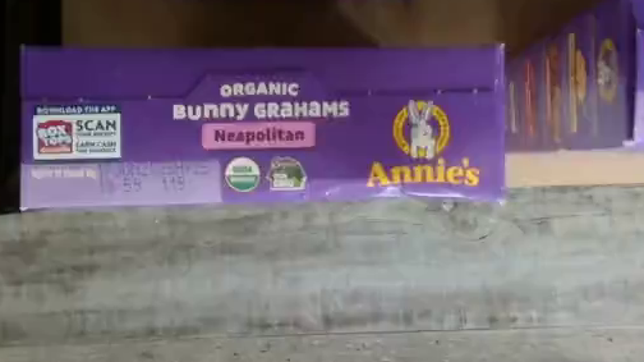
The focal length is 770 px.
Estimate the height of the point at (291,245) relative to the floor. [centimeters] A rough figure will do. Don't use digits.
zero centimetres

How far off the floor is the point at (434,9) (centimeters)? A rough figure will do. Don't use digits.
seven centimetres

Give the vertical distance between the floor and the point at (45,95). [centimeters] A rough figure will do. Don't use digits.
twenty-eight centimetres

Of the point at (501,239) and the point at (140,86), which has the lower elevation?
the point at (501,239)

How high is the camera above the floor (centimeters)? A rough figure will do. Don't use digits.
forty-nine centimetres

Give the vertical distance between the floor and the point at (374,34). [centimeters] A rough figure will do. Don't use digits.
seven centimetres

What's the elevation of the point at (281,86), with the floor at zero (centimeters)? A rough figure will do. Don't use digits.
twenty-seven centimetres

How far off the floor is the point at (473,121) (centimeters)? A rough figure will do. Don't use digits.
twenty-seven centimetres

